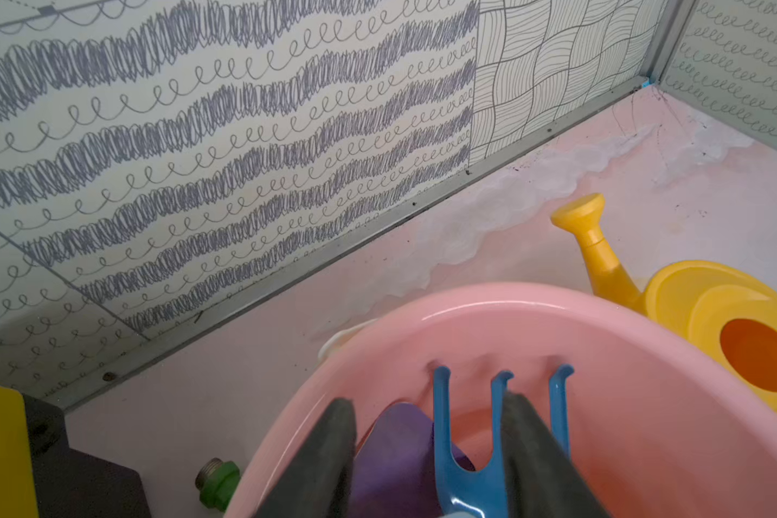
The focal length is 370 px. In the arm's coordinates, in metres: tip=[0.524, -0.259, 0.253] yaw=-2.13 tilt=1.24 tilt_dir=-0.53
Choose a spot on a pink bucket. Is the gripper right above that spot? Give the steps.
Pink bucket: at (689, 459)
Going straight down, the gripper lands at: (449, 500)
Error right in the image ≈ 0.107 m
Error up in the image ≈ 0.008 m
Image right, in the arm's axes = (cos(yaw), sin(yaw)) = (cos(-2.13), sin(-2.13)) = (-0.531, -0.848)
Image up, in the arm's axes = (-sin(yaw), cos(yaw)) = (0.848, -0.531)
Move = error right · image right + error up · image up = 0.107 · (-0.531, -0.848) + 0.008 · (0.848, -0.531) = (-0.050, -0.095) m
New position = tip + move = (0.524, -0.259) + (-0.050, -0.095) = (0.474, -0.354) m
Distance to move = √((-0.050)² + (-0.095)²) = 0.107 m
Lined up (within 0.02 m)? 0.107 ≥ 0.02, so no
